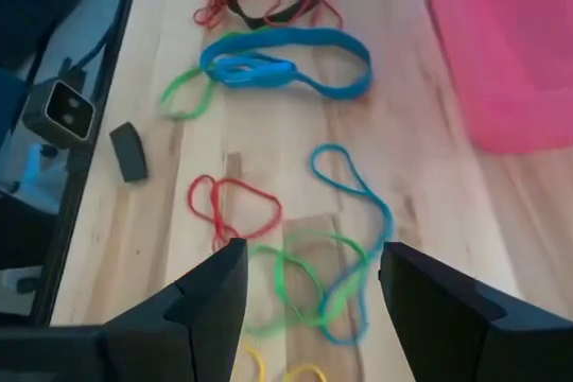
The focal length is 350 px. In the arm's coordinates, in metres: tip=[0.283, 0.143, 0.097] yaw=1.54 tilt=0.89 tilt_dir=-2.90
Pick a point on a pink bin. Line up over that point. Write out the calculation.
Pink bin: at (532, 48)
Going straight down, the gripper lands at: (361, 306)
Error right in the picture ≈ 0.138 m
Error up in the picture ≈ 0.170 m
Picture right, in the arm's axes = (cos(yaw), sin(yaw)) = (cos(1.54), sin(1.54)) = (0.031, 1.000)
Picture up, in the arm's axes = (-sin(yaw), cos(yaw)) = (-1.000, 0.031)
Move = error right × picture right + error up × picture up = 0.138 × (0.031, 1.000) + 0.170 × (-1.000, 0.031) = (-0.166, 0.143) m
Target = tip + move = (0.283, 0.143) + (-0.166, 0.143) = (0.117, 0.286) m
Distance to move = √((-0.166)² + 0.143²) = 0.219 m
Lined up to begin with (within 0.02 m)? 0.219 ≥ 0.02, so no
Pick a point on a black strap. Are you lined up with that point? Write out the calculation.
Black strap: at (282, 16)
Going straight down, the gripper lands at: (361, 306)
Error right in the picture ≈ -0.045 m
Error up in the picture ≈ 0.262 m
Picture right, in the arm's axes = (cos(yaw), sin(yaw)) = (cos(1.54), sin(1.54)) = (0.031, 1.000)
Picture up, in the arm's axes = (-sin(yaw), cos(yaw)) = (-1.000, 0.031)
Move = error right × picture right + error up × picture up = -0.045 × (0.031, 1.000) + 0.262 × (-1.000, 0.031) = (-0.263, -0.037) m
Target = tip + move = (0.283, 0.143) + (-0.263, -0.037) = (0.020, 0.106) m
Distance to move = √((-0.263)² + (-0.037)²) = 0.266 m
Lined up (within 0.02 m)? 0.266 ≥ 0.02, so no
